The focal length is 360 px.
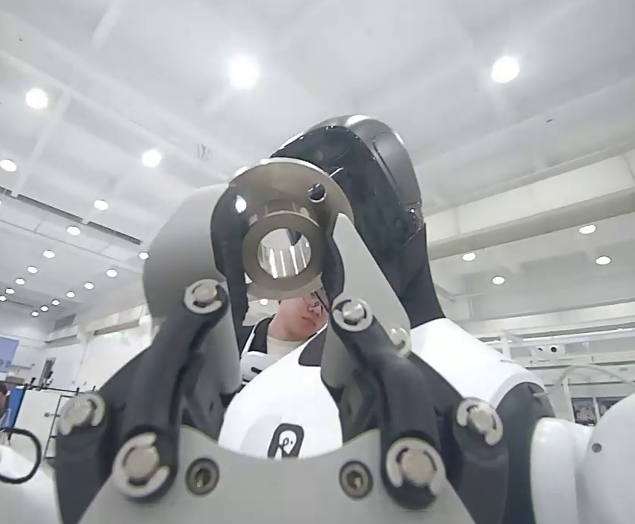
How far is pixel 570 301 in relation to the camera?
6.949 m

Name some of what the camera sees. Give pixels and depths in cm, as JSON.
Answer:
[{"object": "round metal flange", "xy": [279, 184], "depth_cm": 13.0}]

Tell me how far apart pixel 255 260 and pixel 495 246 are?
7359 mm

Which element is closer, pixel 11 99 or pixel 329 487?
pixel 329 487

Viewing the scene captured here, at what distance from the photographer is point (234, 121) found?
16.525 feet

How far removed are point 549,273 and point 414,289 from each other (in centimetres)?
788.7

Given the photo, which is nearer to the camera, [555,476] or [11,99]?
[555,476]

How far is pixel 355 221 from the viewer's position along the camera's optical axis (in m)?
0.396

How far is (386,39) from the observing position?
4149mm

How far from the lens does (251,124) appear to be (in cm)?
510.6

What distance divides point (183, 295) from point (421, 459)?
0.202ft

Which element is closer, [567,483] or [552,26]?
[567,483]

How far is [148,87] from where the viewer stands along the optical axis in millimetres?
4450

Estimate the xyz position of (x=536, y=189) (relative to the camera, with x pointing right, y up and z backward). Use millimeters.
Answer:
(3522, 1160, -6019)

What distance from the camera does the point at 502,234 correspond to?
6.417m

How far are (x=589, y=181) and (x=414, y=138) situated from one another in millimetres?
2746

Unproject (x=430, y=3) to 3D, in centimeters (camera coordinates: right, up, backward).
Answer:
(128.4, 287.2, -383.6)

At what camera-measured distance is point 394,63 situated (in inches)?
173.97
